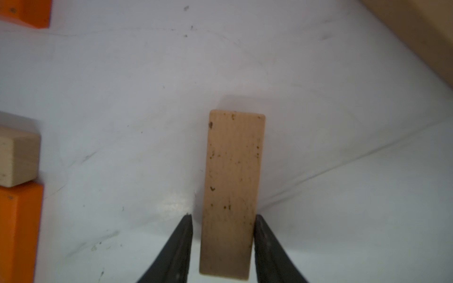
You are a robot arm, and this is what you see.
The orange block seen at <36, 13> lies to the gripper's left.
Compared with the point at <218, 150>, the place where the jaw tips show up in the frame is lower.
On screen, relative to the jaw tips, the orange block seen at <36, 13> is higher.
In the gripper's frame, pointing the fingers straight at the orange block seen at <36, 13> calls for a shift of 10.0 cm left and 10.5 cm up.
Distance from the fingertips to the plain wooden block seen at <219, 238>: 1.5 cm.
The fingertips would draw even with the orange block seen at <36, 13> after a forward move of 4.0 cm.
